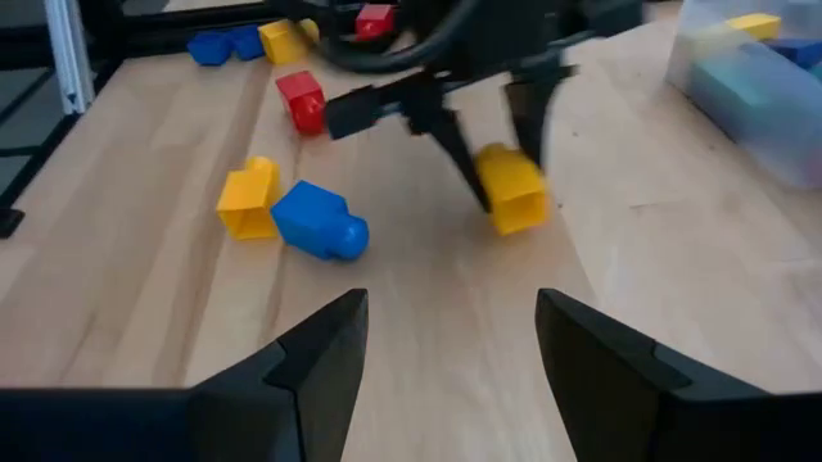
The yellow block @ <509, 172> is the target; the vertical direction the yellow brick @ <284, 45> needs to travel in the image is down.
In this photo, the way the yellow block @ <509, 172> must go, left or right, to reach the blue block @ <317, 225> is left.
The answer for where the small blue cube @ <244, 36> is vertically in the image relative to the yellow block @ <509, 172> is up.
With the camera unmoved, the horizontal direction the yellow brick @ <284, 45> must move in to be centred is right.
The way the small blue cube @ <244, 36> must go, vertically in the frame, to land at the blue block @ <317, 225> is down.
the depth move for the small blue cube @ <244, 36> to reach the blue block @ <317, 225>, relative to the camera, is closer
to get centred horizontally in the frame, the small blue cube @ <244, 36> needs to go right.
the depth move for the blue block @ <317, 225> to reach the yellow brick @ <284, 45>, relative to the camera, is farther
